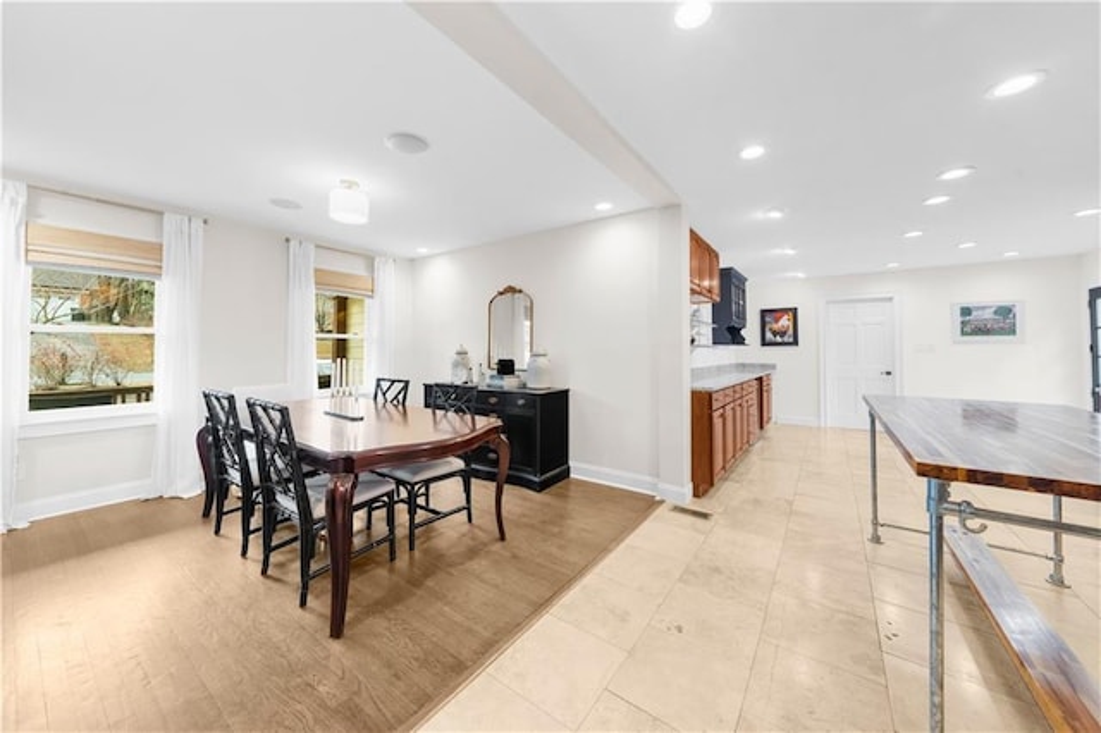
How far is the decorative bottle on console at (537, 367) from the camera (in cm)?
391.4
